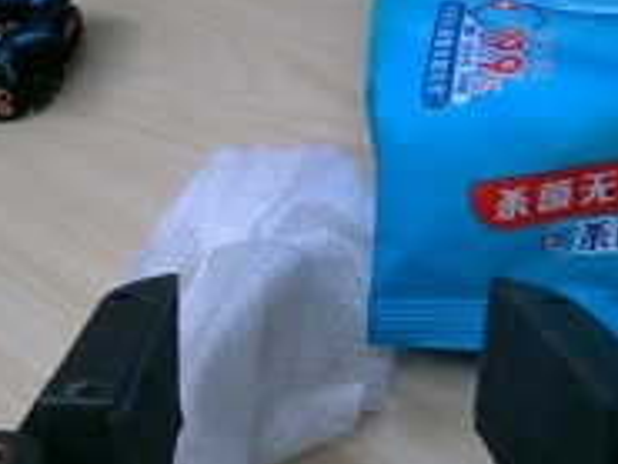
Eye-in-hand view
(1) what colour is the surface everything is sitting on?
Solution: light tan, like pale wood
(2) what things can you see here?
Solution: a crumpled white wipe or tissue, a blue plastic packet, part of a black object with blue and orange bits, and the two dark gripper fingers.
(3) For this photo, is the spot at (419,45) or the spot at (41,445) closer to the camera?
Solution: the spot at (41,445)
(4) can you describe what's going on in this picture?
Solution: a crumpled white sheet that looks like a wipe or tissue lies on a pale wood-look surface, beside a shiny blue packet with a red label and chinese writing. two dark gripper fingers reach in from the bottom, on either side of the white sheet's lower part. part of a black object with blue and orange markings shows in the top left corner.
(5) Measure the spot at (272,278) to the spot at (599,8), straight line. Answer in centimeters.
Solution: 9.7 cm
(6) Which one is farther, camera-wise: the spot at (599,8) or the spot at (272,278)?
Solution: That would be the spot at (599,8).
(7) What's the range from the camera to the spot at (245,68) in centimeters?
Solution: Depth: 27.6 cm.
